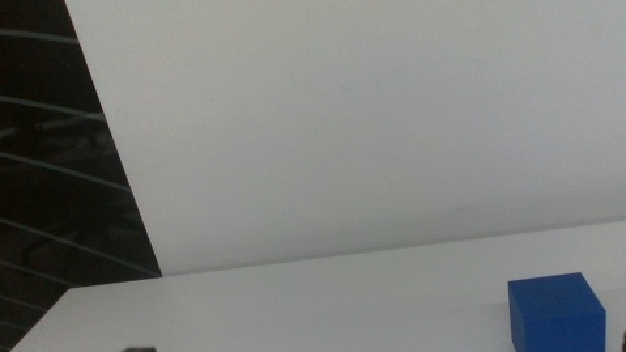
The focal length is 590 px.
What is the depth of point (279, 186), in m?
0.619
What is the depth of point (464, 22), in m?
0.547
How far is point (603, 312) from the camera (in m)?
0.364
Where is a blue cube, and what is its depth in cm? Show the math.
Position in the image: (557, 313)
Opposite edges: (511, 333), (606, 322)
Apparent size = √((606 - 511)² + (333 - 322)²) = 96 px
Actual size ≈ 6.3 cm
Distance = focal length · actual size / apparent size = 590 · 6.3 / 96 = 38.7 cm
